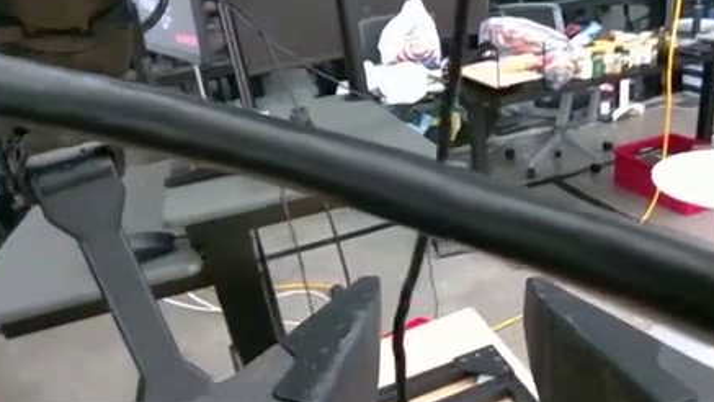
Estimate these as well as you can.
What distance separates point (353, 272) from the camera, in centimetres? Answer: 248 cm
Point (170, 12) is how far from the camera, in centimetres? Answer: 88 cm
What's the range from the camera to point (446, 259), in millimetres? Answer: 2443 mm
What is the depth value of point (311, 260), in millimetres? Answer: 2624 mm
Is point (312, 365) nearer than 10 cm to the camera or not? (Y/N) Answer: Y
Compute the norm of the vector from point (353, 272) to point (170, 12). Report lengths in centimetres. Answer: 174 cm
